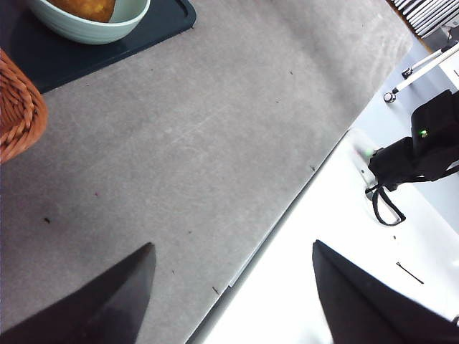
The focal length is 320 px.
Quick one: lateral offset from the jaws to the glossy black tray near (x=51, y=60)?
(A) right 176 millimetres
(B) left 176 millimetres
B
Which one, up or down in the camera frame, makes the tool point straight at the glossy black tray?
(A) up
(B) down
A
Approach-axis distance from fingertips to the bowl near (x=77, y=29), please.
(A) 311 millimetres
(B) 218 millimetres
B
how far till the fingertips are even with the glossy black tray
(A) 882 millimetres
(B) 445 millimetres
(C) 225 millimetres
C
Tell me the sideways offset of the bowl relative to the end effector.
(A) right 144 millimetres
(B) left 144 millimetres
B
